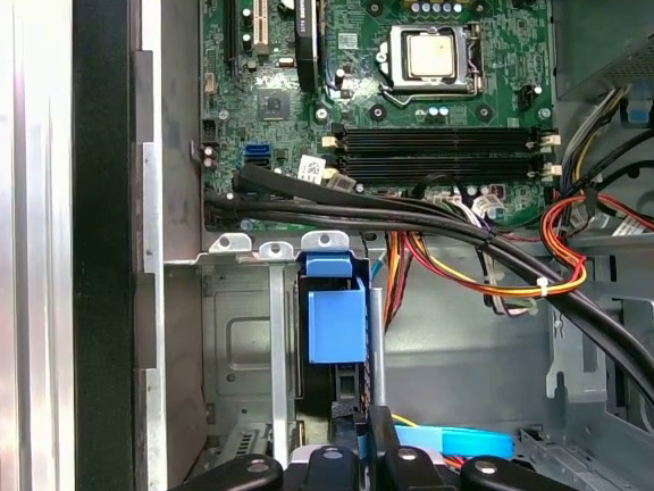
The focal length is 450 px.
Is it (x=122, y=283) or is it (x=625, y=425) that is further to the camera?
(x=625, y=425)

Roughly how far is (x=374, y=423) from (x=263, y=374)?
0.618 ft

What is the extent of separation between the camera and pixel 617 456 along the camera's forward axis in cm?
25.7

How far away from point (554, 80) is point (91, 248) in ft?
1.07

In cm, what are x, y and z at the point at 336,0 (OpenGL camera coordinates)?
(0.7, 17.2, -31.3)

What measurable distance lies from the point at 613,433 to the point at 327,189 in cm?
22.1

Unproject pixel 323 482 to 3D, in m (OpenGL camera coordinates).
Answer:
(-0.001, -0.052, -0.097)

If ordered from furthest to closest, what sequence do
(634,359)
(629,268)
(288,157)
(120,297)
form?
(288,157), (629,268), (634,359), (120,297)

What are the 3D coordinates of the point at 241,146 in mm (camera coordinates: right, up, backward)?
(-58, 67, -305)

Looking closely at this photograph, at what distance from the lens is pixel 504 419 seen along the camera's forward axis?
320mm

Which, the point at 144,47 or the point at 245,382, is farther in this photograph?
the point at 245,382

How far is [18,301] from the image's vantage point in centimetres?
31.4

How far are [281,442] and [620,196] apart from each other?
0.30 m

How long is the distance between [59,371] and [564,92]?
1.335ft

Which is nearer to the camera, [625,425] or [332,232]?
[332,232]

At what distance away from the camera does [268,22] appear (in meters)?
0.30

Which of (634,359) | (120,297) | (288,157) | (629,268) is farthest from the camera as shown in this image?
(288,157)

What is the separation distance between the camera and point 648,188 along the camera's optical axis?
0.33 m

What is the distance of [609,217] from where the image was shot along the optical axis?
0.29 meters

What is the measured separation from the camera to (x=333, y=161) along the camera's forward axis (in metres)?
0.30

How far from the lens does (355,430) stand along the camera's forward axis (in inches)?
6.01

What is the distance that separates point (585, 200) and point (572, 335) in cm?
8.4

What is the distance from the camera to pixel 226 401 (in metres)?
0.31
